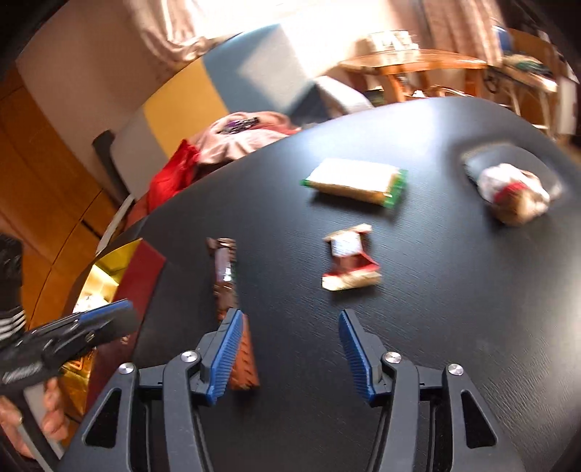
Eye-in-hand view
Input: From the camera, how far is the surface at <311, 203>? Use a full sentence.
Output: The distance from the camera to the surface at <311, 203> is 24.3 cm.
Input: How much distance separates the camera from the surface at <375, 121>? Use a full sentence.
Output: The surface at <375, 121> is at a depth of 30.2 cm.
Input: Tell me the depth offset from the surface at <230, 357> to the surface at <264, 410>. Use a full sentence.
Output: Relative to the surface at <230, 357>, the surface at <264, 410> is further back by 4.3 cm.
